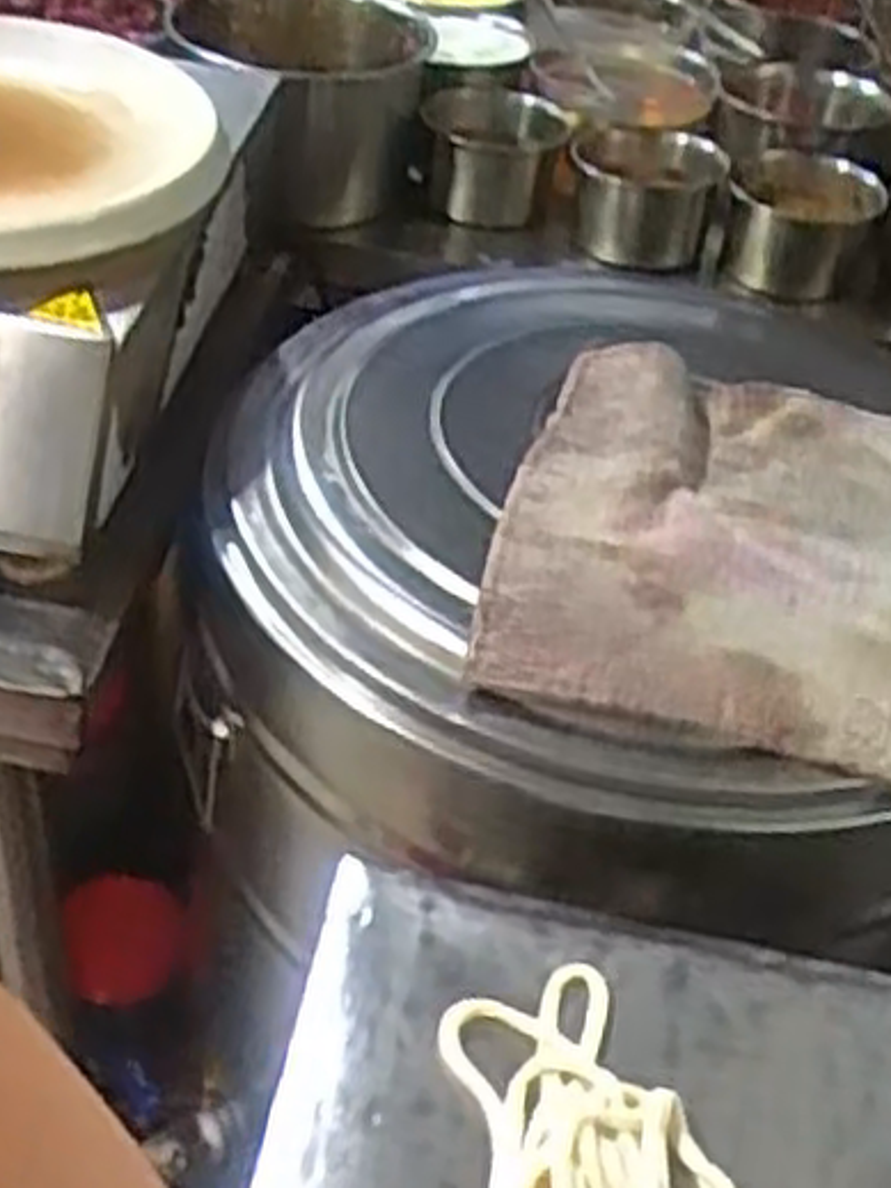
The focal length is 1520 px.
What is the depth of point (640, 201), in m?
1.122
